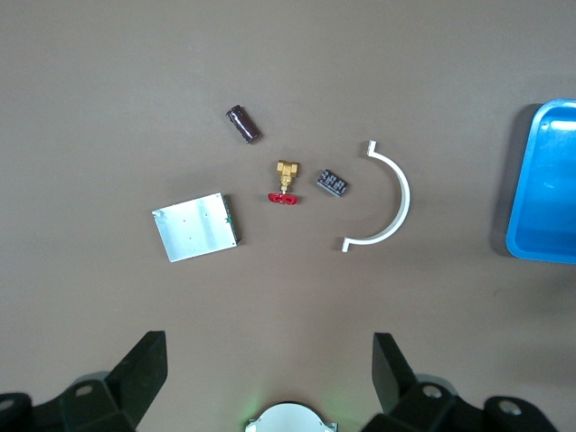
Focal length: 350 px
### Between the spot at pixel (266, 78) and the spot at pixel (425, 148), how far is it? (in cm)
29.7

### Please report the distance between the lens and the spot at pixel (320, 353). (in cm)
69.1

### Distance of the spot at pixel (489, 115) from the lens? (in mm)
581

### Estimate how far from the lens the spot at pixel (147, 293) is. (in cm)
69.2

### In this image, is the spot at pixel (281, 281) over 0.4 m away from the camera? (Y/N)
Y

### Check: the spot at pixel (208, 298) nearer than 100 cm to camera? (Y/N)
Y

